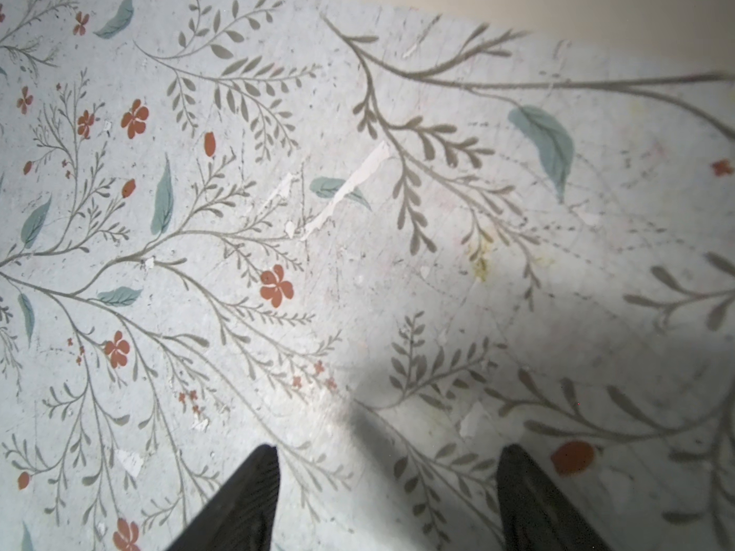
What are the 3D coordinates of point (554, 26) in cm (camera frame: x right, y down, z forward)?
(5.2, -6.4, 9.2)

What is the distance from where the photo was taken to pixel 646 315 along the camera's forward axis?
83 millimetres

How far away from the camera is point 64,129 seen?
18.6 cm

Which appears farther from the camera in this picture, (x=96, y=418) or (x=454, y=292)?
(x=96, y=418)

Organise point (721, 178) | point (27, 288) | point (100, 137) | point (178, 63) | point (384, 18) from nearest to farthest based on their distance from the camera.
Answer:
point (721, 178) → point (384, 18) → point (178, 63) → point (100, 137) → point (27, 288)

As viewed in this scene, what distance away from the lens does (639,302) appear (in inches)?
3.28

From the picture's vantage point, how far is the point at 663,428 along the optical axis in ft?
0.266

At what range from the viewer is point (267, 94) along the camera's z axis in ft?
0.436

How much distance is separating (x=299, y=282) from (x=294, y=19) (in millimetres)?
90

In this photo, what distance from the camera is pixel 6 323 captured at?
202 millimetres

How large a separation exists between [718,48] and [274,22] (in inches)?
5.34

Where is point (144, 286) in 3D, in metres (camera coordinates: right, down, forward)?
(-0.094, 0.004, 0.158)

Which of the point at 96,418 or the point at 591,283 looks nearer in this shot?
the point at 591,283

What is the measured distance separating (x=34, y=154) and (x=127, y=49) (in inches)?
3.15

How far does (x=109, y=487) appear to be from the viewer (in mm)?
163

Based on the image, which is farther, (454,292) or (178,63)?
(178,63)

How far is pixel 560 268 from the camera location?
3.57 inches

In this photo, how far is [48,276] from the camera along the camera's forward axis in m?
0.187

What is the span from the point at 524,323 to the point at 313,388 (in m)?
0.070

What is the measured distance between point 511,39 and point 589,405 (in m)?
0.096

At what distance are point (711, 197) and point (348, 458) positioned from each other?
0.390ft

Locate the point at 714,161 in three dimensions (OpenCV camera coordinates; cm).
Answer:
(8.2, -2.5, 7.7)

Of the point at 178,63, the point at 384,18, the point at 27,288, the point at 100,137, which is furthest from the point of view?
the point at 27,288
